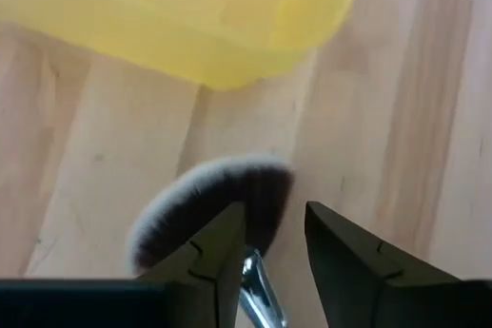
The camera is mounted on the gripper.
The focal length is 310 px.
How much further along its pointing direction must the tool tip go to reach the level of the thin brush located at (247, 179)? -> about 0.023 meters
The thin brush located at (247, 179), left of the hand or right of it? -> left
